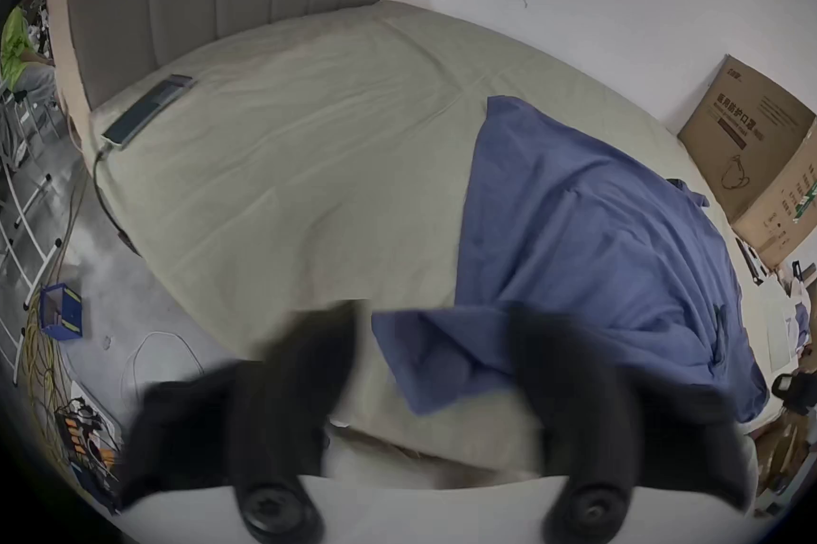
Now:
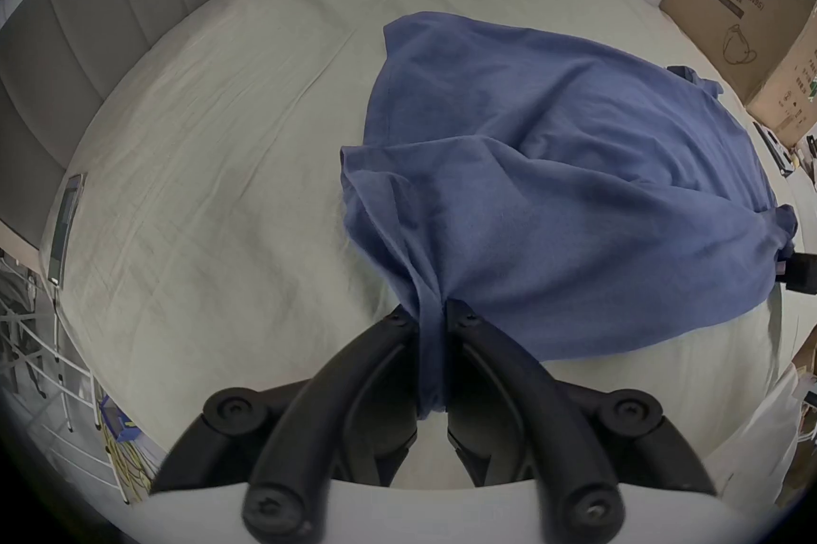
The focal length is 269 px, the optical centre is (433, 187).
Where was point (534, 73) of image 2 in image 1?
[574, 157]
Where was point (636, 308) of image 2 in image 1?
[622, 292]
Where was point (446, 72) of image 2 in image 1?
[524, 140]
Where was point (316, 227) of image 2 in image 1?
[444, 192]
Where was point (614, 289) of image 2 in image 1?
[610, 277]
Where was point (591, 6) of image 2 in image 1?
[619, 125]
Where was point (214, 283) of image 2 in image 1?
[358, 199]
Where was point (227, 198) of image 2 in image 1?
[376, 154]
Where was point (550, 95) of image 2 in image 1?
[582, 171]
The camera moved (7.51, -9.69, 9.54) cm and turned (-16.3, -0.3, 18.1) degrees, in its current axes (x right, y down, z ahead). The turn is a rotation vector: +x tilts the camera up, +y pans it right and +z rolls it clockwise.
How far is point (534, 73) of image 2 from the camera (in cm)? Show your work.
In image 1: (574, 157)
Lens distortion: too large to triangulate
Depth ≈ 23.1 cm
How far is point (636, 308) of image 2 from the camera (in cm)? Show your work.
In image 1: (622, 292)
Lens distortion: too large to triangulate
Depth ≈ 12.6 cm
